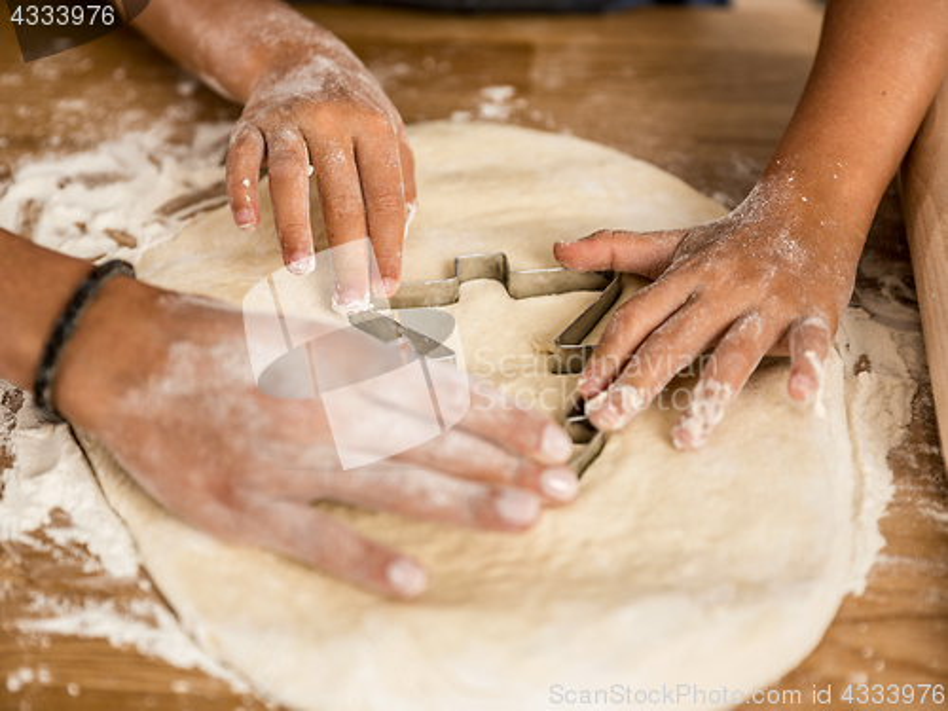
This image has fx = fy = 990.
The metal cookie cutter seen at x=516, y=291 — depth? Roughly is fine.
Approximately 382 millimetres
The black beaded bracelet seen at x=67, y=332 — depth? Roughly is fine.
Approximately 309 millimetres
